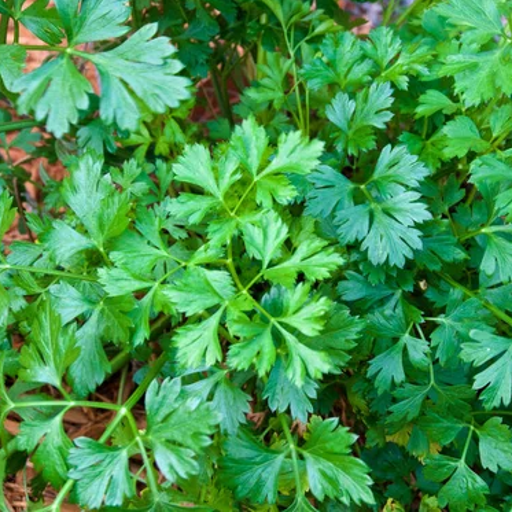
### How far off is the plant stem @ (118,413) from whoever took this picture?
51.3 cm

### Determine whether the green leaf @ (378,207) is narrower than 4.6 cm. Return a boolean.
false

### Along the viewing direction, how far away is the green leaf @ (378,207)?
55.0 cm

